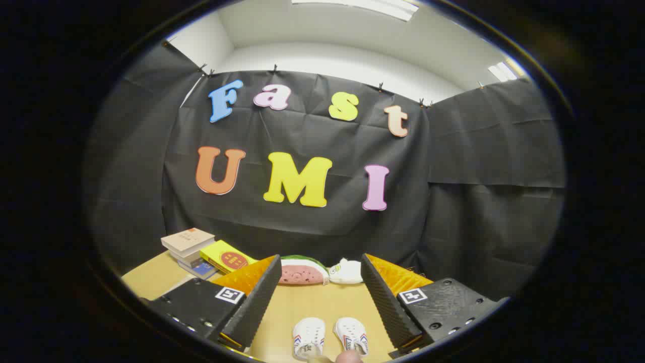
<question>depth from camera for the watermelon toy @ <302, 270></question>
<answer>56.2 cm.</answer>
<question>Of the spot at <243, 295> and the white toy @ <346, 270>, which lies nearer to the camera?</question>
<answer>The spot at <243, 295>.</answer>
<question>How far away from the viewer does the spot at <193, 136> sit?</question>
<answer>75.1 cm.</answer>
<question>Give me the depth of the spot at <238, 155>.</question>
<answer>83.8 cm.</answer>
